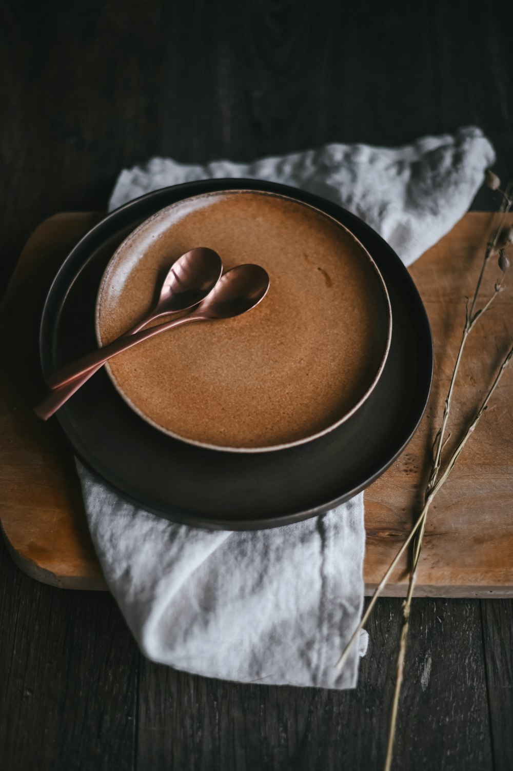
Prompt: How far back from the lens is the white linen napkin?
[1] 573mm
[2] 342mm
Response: [1] 573mm

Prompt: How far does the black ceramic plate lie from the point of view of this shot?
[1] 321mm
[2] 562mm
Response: [2] 562mm

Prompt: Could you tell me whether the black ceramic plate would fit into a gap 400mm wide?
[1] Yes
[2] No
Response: [1] Yes

